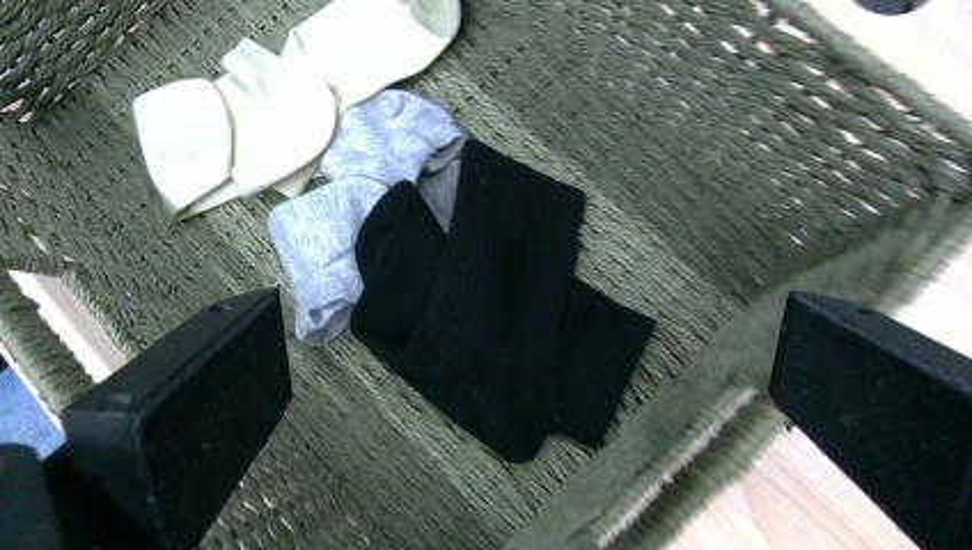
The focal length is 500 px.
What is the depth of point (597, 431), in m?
0.242
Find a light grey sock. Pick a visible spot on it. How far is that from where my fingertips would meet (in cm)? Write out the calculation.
Where the fingertips would meet: at (524, 303), depth ≈ 11.2 cm
Light grey sock: at (395, 143), depth ≈ 24.5 cm
Ahead = object depth - fingertip depth = 24.5 - 11.2 = 13.3 cm
Right of the fingertips ≈ -5.3 cm
Down from the fingertips ≈ -7.1 cm
Total distance = √(ahead² + right² + down²) = √(13.3² + (-5.3)² + (-7.1)²) = 16.0 cm
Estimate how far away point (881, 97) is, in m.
0.153
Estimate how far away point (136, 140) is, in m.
0.302
